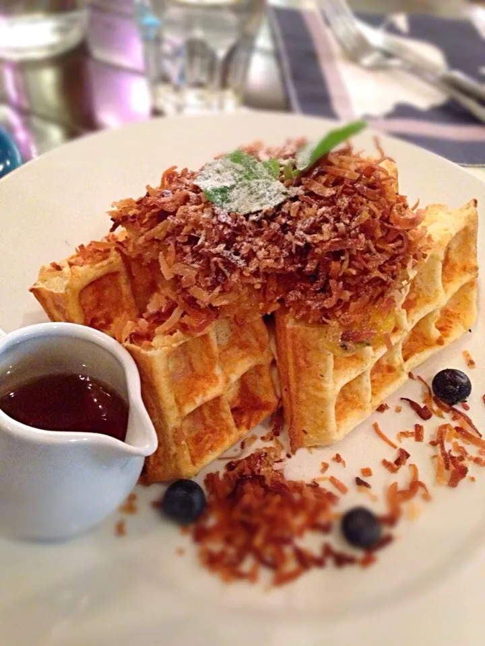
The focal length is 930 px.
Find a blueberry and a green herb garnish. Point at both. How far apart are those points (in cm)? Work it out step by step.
Blueberry: pixel (184, 501), depth ≈ 28.1 cm
Green herb garnish: pixel (263, 176), depth ≈ 30.7 cm
Gap across the image ≈ 10.5 cm
Depth gap = 30.7 - 28.1 = 2.6 cm
Straight-line distance = √(gap across the image² + depth gap²) = √(10.5² + 2.6²) = 10.8 cm
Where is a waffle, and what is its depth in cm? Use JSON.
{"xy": [380, 368], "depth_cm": 33.1}
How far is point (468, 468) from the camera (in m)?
0.30
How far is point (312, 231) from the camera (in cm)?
29.1
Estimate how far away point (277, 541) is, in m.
0.24
